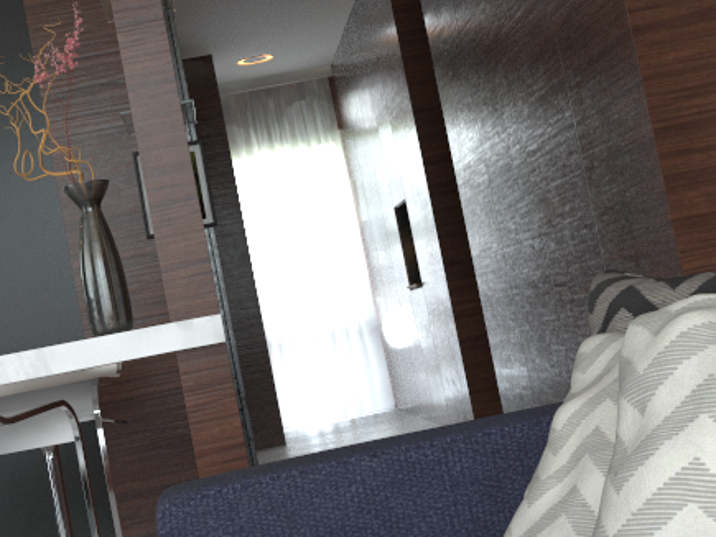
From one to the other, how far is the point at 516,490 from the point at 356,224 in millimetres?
8581

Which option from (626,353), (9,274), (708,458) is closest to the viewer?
(708,458)

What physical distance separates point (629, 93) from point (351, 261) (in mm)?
6967

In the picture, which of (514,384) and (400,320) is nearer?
(514,384)

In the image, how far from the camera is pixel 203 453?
10.2 ft

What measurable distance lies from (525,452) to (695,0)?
191 cm

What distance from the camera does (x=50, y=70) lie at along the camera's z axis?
14.7ft

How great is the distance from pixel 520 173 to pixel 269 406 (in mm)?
4433

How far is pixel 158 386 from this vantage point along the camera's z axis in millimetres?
4467

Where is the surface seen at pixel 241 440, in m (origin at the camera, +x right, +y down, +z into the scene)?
(-0.25, 0.37, 3.11)

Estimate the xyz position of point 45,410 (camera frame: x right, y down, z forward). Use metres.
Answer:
(-0.67, 0.31, 3.12)

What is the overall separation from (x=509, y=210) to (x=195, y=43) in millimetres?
3988

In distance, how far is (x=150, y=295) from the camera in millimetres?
4477

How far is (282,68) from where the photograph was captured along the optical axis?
10348 millimetres

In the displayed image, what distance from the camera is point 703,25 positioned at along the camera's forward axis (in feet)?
12.0

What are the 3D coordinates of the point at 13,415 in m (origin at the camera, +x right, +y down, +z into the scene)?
(-0.71, 0.30, 2.97)

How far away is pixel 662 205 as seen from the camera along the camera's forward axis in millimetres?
3664

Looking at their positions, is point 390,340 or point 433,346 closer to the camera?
point 433,346

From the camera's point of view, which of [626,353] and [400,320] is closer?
[626,353]

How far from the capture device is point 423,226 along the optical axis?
7.62 meters

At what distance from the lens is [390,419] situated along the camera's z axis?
9.71m

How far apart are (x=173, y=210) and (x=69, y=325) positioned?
1582mm

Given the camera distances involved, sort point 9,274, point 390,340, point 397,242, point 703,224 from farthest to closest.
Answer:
point 390,340, point 397,242, point 9,274, point 703,224
